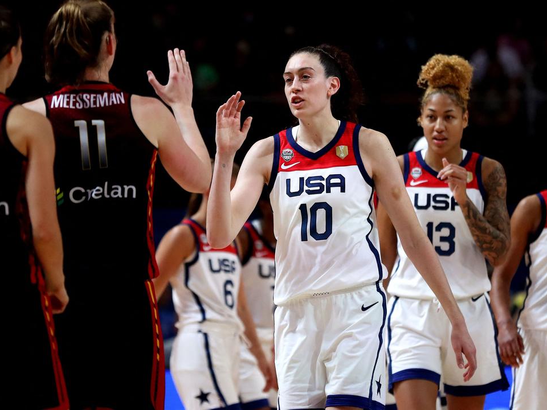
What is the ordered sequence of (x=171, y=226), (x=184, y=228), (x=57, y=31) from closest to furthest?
(x=57, y=31)
(x=184, y=228)
(x=171, y=226)

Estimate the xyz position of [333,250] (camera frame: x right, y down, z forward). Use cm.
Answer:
(28, 21, 824)

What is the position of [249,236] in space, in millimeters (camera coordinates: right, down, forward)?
(-209, 273, 15015)

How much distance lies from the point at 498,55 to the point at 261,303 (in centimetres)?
1000

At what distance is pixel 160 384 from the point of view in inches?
287

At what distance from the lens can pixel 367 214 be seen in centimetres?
846

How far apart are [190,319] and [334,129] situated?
163 inches

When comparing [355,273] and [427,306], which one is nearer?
[355,273]

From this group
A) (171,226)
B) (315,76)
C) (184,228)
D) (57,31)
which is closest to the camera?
(57,31)

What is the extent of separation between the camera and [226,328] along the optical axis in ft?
41.8

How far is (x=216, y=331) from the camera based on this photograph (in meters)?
12.6

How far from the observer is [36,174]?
6.57 meters

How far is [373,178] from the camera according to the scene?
8.56 meters

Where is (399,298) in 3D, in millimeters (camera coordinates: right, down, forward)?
(780, 579, 10810)

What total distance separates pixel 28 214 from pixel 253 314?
28.4ft

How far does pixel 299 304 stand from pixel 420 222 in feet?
8.68

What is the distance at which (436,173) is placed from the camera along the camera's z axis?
10952 mm

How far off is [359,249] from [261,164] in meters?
0.74

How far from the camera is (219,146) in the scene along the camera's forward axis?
7.78 metres

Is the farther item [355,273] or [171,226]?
[171,226]

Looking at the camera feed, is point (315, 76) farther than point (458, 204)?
No

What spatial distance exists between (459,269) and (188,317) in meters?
2.71

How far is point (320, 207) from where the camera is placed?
27.3 feet
